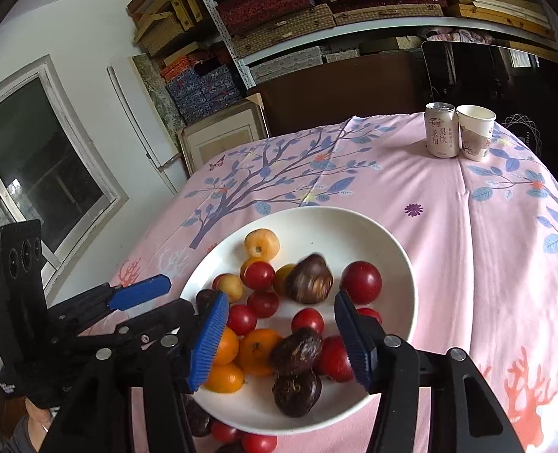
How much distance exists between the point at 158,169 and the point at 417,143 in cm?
148.0

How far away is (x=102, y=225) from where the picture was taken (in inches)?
42.06

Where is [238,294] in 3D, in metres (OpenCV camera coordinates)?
(-0.046, 0.077, 0.258)

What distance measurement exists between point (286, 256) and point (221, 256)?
3.45 inches

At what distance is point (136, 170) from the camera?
1.254m

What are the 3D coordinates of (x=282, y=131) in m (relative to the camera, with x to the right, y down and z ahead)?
(0.019, -0.517, 1.211)

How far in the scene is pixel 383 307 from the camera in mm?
189

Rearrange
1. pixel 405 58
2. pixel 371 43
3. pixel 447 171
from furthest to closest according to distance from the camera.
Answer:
pixel 371 43 > pixel 405 58 > pixel 447 171

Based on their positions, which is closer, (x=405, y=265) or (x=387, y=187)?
(x=405, y=265)

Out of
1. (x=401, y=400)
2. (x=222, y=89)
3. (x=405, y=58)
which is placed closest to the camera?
(x=401, y=400)

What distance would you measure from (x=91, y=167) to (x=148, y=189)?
42.5cm

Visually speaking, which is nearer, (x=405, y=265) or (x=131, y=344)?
(x=131, y=344)

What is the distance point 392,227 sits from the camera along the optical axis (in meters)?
0.270

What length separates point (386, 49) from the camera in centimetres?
81.5

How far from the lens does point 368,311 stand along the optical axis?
0.174 meters

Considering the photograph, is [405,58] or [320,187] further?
[405,58]

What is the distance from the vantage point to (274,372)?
0.556 ft

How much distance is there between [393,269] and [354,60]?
1.074 m

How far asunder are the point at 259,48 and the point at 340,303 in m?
1.287

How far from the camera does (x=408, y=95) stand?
84.7 cm

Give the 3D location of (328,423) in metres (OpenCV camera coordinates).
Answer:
(0.033, 0.134, 0.117)

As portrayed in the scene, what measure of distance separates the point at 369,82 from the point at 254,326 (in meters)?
1.124

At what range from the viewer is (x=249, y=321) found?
0.201 m
